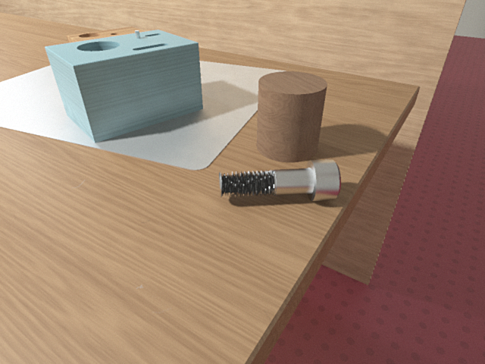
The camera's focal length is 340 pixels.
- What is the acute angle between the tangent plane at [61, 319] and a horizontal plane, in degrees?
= 0
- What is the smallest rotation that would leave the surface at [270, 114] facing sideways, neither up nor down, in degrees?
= 0
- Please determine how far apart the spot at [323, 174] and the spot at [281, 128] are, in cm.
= 6.7
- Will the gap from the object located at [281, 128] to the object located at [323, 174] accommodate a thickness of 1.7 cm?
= Yes
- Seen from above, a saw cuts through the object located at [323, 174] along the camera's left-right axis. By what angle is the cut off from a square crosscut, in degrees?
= 86
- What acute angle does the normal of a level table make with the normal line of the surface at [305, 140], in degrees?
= 90
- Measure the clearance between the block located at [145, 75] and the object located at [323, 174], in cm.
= 14.5
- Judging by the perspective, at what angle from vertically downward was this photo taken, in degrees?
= 55
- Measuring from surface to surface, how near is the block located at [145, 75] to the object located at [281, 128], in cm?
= 9.8
